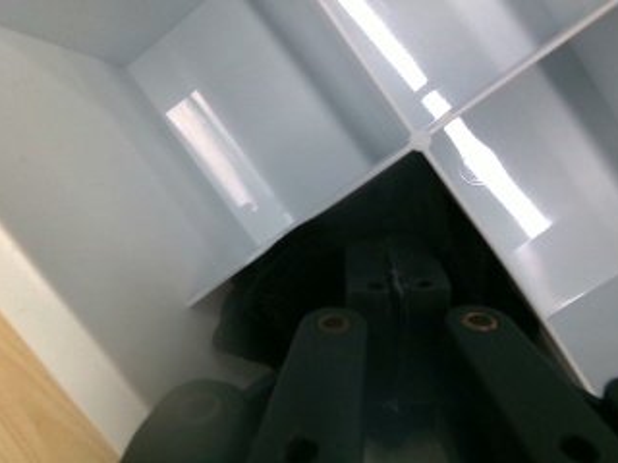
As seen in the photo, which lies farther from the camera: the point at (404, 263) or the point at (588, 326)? The point at (588, 326).
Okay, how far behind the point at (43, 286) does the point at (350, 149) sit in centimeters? 6.7 cm.
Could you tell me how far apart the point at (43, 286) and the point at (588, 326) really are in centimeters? 13.3 cm.
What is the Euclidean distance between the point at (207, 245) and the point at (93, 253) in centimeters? 2.7 cm.
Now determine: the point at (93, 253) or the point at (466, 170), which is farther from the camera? The point at (466, 170).
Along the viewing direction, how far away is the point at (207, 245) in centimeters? 9.8 cm.
